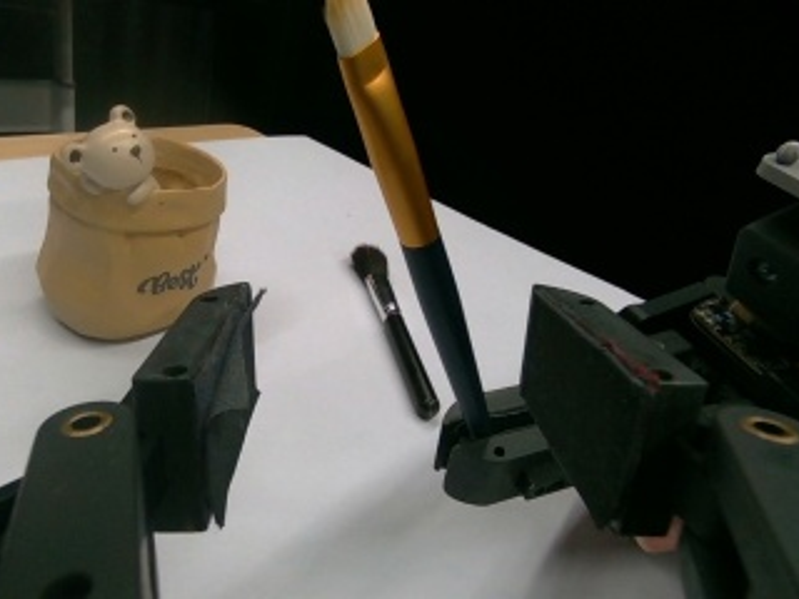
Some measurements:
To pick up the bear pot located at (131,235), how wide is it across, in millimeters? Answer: 73 mm
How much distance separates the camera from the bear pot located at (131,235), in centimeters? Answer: 22.9 cm
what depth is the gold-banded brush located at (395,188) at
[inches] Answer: 3.4 in
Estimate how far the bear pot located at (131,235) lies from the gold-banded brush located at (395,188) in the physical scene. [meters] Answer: 0.172 m
